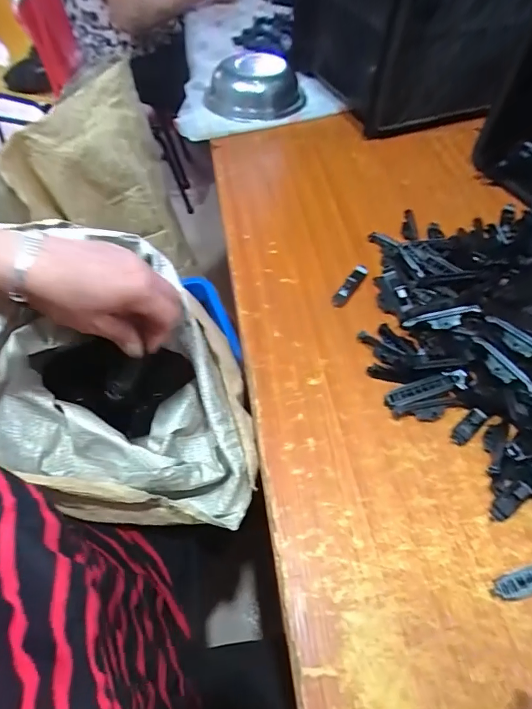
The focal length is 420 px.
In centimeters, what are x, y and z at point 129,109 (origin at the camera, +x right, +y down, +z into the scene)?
(-24.3, -43.4, 73.8)

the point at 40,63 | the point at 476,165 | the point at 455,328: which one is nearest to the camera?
the point at 455,328

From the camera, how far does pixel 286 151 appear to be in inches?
29.23

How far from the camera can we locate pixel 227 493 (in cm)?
41.7

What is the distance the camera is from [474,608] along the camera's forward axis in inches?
13.76

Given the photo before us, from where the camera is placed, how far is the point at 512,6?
2.115 feet

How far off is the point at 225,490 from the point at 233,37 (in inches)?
38.37

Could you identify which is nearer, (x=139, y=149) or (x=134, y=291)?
(x=134, y=291)

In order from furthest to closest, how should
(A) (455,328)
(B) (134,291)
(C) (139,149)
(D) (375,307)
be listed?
(C) (139,149) → (D) (375,307) → (A) (455,328) → (B) (134,291)

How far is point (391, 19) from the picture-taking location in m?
0.582

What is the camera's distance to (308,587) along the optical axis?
0.356m

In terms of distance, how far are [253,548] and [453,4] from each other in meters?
1.004

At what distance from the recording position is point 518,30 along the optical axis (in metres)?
0.687

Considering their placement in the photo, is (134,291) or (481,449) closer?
(134,291)

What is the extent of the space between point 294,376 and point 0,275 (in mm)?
297

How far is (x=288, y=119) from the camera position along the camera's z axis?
778 millimetres

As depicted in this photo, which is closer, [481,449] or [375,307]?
[481,449]

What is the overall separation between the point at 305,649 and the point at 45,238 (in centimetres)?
37.5

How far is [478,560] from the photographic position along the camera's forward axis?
14.59 inches

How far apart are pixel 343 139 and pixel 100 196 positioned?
44.5 cm

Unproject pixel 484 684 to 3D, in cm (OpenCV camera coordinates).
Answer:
(16.8, 25.4, 32.1)

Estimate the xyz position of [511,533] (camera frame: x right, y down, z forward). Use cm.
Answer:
(22.6, 16.5, 38.3)

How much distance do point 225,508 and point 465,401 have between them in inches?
10.94
